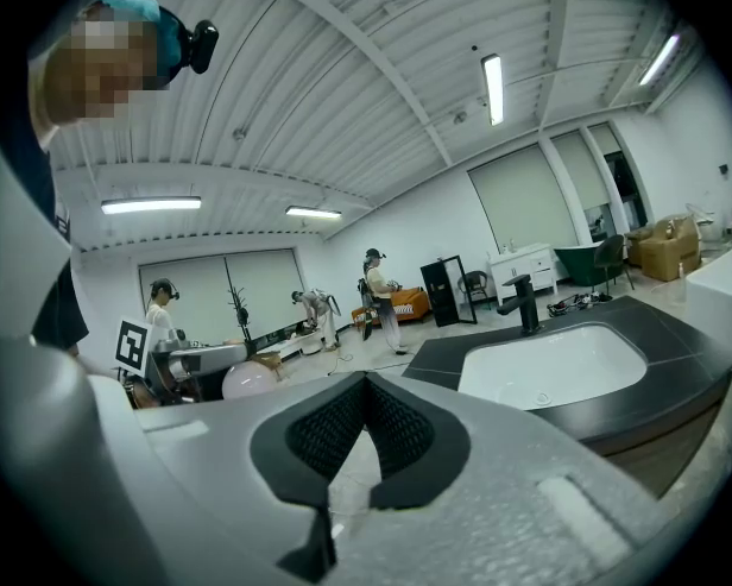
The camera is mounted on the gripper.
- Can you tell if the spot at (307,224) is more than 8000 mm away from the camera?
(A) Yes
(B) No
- (B) No
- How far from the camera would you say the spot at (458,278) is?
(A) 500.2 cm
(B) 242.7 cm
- (B) 242.7 cm
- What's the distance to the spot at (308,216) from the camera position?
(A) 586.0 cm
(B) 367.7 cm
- (B) 367.7 cm
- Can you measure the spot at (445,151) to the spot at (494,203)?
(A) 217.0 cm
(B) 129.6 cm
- (B) 129.6 cm
